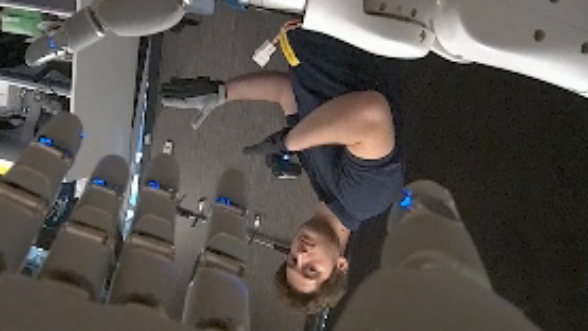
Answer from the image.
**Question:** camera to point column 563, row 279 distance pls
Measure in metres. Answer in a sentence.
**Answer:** Point column 563, row 279 appears at a camera distance of 1.8m.

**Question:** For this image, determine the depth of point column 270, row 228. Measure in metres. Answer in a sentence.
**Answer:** The range from the camera to point column 270, row 228 is 2.0m.

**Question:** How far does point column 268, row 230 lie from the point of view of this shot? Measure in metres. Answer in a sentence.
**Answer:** From the viewpoint of this photo, point column 268, row 230 is 2.0m away.

